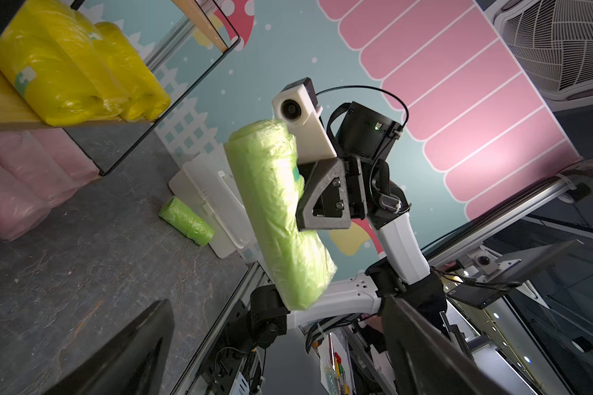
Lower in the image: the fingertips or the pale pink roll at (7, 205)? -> The fingertips
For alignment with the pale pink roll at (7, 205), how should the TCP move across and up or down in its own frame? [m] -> Left: 0.296m, down: 0.041m
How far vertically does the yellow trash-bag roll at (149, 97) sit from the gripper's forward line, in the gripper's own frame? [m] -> Up: 0.050m
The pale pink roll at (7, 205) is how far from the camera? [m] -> 0.250m
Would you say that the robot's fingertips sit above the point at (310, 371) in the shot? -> Yes
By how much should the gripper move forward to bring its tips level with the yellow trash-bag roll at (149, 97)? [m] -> 0.284m
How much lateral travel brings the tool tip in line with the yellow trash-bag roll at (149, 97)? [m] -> Left: 0.181m
